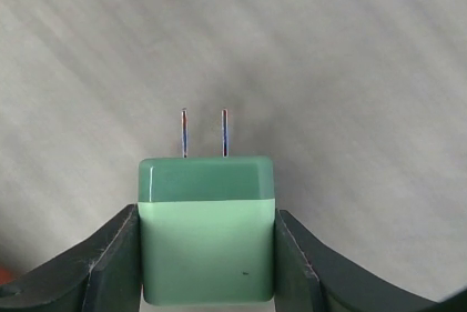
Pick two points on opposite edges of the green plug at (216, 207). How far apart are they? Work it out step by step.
Physical size ≈ 4.0 cm
Edges: (139, 207), (274, 207)
Size in the image = 274 - 139 = 135 px
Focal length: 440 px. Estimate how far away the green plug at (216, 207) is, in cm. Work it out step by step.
Depth = focal length * physical size / size in the image = 440 * 4.0 / 135 = 13.0 cm
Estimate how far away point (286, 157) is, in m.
0.170
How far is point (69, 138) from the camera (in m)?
0.172
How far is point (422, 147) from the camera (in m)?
0.169
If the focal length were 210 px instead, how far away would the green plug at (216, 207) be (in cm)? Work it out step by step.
Depth = focal length * physical size / size in the image = 210 * 4.0 / 135 = 6.2 cm
